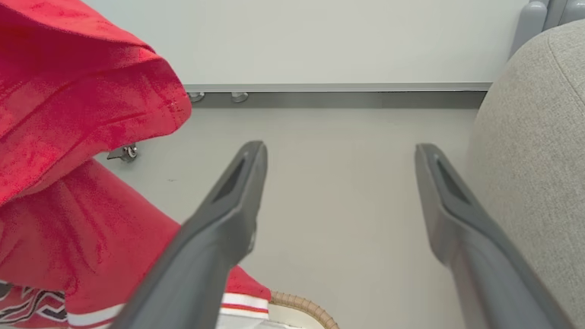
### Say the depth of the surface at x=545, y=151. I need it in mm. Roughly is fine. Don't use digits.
Two hundred fifty-nine millimetres

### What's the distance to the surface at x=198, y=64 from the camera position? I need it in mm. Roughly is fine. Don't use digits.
Six hundred ninety-seven millimetres

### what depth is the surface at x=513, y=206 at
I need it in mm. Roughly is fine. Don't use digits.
Two hundred eighty-nine millimetres

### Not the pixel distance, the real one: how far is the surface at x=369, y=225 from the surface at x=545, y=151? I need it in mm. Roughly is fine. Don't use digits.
Three hundred twenty-three millimetres

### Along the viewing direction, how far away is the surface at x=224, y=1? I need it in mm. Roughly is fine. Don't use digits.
Five hundred ninety-five millimetres

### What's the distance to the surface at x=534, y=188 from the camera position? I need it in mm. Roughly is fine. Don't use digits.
Two hundred sixty-two millimetres

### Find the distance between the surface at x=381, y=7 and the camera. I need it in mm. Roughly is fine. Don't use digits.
Five hundred fifty-six millimetres

